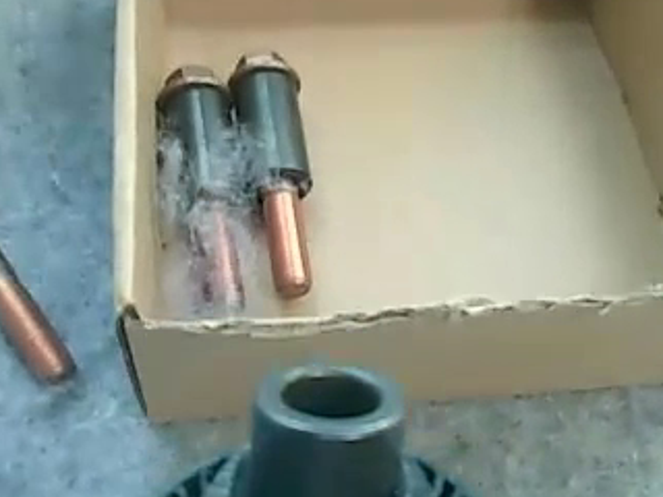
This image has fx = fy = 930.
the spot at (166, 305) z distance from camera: 22.4cm
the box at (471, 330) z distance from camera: 19.7cm
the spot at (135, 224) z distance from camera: 19.4cm
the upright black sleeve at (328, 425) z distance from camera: 10.9cm
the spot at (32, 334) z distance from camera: 22.5cm
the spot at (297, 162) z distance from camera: 24.7cm
